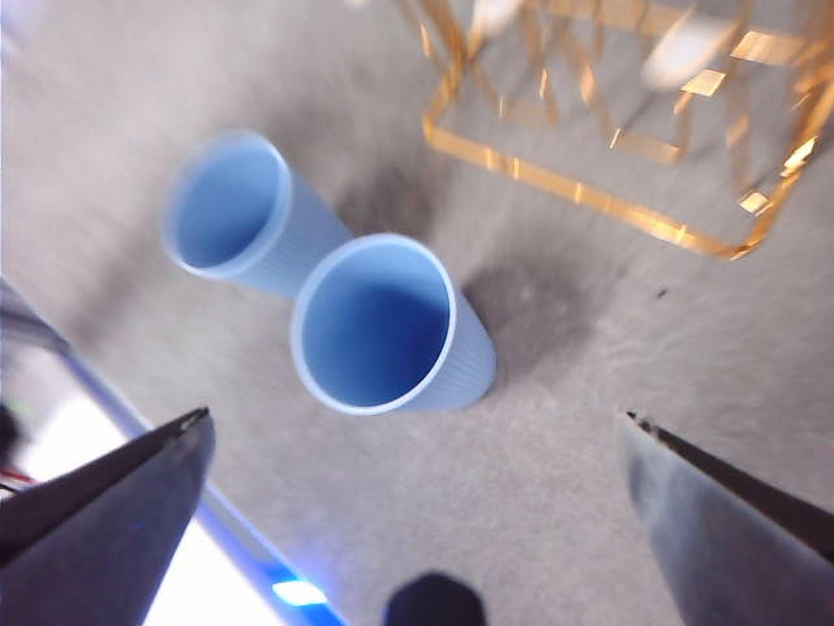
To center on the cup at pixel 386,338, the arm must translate left.
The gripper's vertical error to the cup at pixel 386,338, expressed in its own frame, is 6.5 cm down.
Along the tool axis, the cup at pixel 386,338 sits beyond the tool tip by 19.5 cm.
